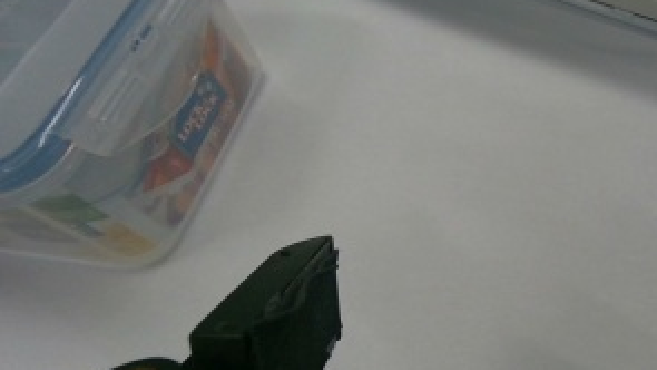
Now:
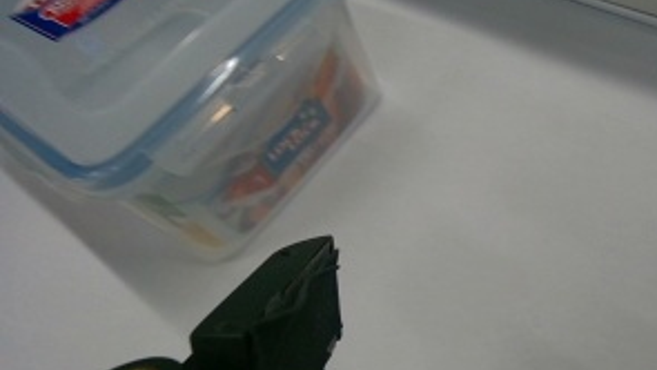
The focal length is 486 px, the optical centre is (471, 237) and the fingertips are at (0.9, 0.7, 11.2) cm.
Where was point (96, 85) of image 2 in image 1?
out of view
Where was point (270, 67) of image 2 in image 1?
[161, 35]
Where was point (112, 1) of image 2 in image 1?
out of view
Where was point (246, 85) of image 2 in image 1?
[143, 54]
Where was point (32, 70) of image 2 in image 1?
out of view
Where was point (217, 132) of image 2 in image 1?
[127, 106]
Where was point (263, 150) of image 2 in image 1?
[173, 130]
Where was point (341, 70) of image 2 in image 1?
[223, 43]
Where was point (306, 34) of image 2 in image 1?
[186, 0]
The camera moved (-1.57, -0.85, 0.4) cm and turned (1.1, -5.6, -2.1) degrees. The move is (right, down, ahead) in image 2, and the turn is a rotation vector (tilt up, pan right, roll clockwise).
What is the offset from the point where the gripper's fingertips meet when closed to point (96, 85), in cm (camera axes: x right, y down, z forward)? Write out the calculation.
In image 1: out of view, so can't triangulate
Depth ≈ 16.3 cm
Right of the camera ≈ -12.7 cm
Down from the camera ≈ -5.2 cm
From the fingertips = (right, down, depth) - fingertips = (-12.7, -5.2, 16.3) - (0.9, 0.7, 11.2) = (-13.6, -5.9, 5.1) cm
Would closing now pinch that exact spot? no
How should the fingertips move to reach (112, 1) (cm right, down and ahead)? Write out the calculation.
In image 1: out of view, so can't triangulate
Depth ≈ 18.5 cm
Right of the camera ≈ -13.8 cm
Down from the camera ≈ -9.1 cm
From the fingertips = (right, down, depth) - fingertips = (-13.8, -9.1, 18.5) - (0.9, 0.7, 11.2) = (-14.7, -9.8, 7.3) cm
Would closing now pinch that exact spot? no
